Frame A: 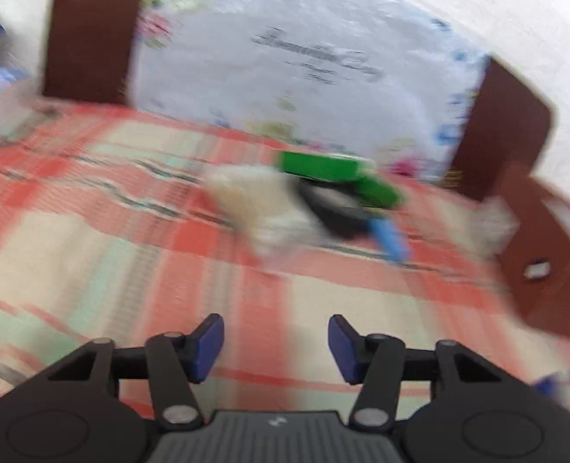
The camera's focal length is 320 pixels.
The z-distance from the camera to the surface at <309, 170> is 280 millimeters.
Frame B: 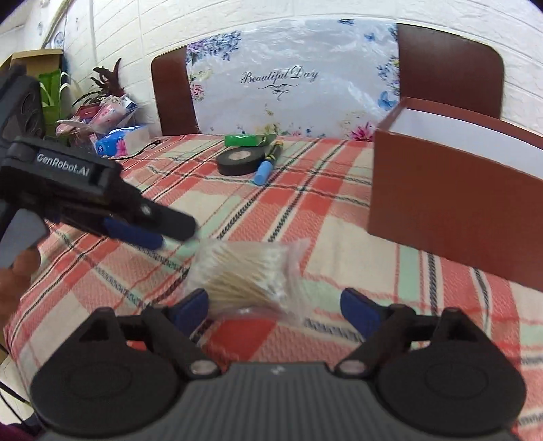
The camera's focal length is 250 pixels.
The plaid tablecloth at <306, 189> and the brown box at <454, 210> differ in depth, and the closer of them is the brown box.
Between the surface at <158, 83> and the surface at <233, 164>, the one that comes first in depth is the surface at <233, 164>.
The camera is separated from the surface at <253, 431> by 37 millimeters.
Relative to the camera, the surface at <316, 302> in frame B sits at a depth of 175 millimeters.
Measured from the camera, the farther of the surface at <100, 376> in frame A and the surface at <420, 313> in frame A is the surface at <420, 313> in frame A.
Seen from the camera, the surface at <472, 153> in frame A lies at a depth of 454 millimeters.
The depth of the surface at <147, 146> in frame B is 542 millimeters.
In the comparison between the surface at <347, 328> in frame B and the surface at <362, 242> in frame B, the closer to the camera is the surface at <347, 328> in frame B.
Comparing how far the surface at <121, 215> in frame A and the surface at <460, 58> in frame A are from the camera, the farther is the surface at <460, 58> in frame A.
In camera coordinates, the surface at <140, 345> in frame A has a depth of 139 millimeters.
